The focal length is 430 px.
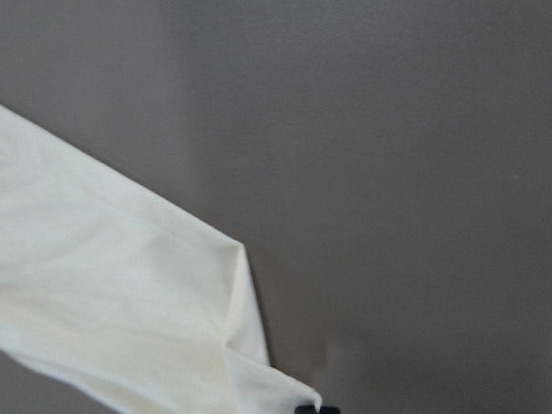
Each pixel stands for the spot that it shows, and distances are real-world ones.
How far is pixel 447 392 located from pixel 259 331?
0.084 metres

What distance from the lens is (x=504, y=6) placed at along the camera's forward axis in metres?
0.157

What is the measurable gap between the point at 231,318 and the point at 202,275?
0.076 feet

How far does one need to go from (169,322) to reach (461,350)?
0.130 m

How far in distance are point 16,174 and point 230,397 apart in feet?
0.481

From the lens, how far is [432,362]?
0.595 feet

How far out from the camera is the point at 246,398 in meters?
0.185

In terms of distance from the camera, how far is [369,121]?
17.3 centimetres

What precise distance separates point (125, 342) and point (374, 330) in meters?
0.117

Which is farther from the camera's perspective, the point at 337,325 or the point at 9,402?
the point at 9,402

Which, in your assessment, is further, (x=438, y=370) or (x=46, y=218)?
(x=46, y=218)

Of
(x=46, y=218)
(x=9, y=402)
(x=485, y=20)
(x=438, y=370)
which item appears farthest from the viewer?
(x=9, y=402)

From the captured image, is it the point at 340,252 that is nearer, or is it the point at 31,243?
the point at 340,252

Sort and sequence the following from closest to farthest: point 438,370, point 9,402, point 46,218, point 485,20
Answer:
1. point 485,20
2. point 438,370
3. point 46,218
4. point 9,402

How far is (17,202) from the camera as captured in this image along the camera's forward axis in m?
0.208

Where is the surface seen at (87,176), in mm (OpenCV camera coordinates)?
(-87, -14, 198)

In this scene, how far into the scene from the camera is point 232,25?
0.582 feet

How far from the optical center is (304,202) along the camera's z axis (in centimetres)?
18.3

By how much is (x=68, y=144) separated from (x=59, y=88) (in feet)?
0.085

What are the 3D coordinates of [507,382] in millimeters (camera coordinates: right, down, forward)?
(96, 73, 177)

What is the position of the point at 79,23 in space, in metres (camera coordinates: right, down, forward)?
(-0.088, -0.082, 0.190)

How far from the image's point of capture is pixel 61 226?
0.671ft

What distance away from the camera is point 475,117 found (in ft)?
0.542
